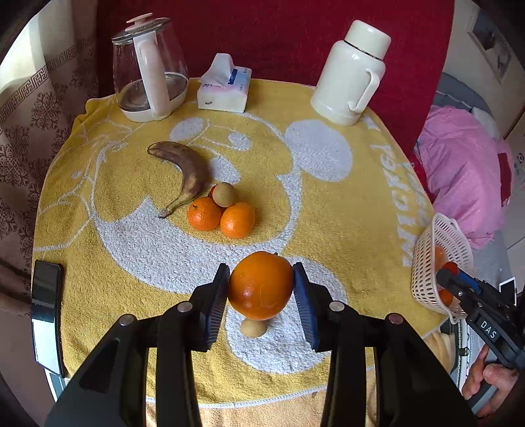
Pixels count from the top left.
the tissue pack seen at x=225, y=87 depth estimate:
0.31 m.
sensor-to-small brown fruit seen at x=225, y=194 distance:
0.22 m.
the small brown fruit seen at x=225, y=194 width estimate:
0.03 m.
range the white thermos seen at x=353, y=74 to the browned banana seen at x=189, y=174:
0.35 m.
